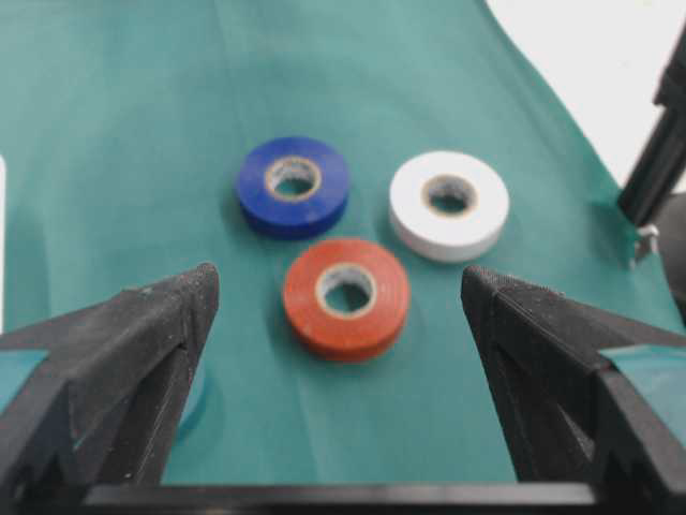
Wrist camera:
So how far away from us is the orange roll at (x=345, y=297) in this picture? About 42.2 cm from the camera.
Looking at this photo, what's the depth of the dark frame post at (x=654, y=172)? Its depth is about 40.4 cm.
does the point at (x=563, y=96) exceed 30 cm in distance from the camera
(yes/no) yes
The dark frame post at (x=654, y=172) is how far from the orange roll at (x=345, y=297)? The distance is about 19.9 cm.
